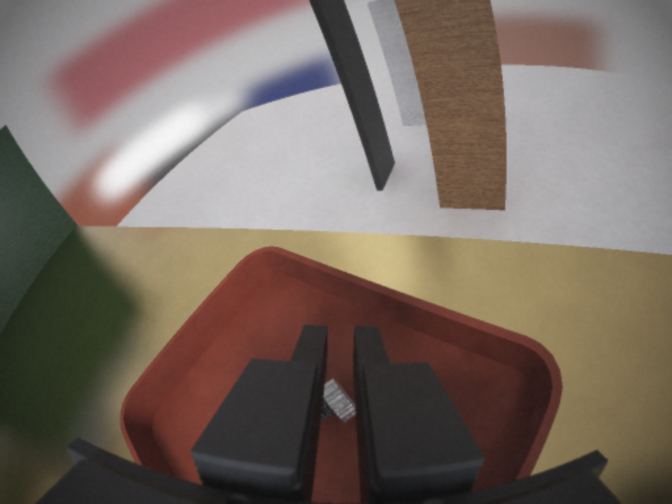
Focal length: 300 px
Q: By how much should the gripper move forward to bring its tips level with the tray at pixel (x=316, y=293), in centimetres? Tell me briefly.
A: 8 centimetres or so.
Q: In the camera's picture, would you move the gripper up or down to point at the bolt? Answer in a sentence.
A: Move down in the image.
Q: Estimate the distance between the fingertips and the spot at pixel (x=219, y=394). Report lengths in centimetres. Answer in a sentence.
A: I estimate 11 centimetres.
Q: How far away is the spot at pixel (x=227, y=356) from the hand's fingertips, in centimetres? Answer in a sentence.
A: That's about 11 centimetres.
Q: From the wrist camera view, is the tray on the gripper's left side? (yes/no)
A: Yes.
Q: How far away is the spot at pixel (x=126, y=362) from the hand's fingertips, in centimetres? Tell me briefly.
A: Around 25 centimetres to the spot at pixel (x=126, y=362).
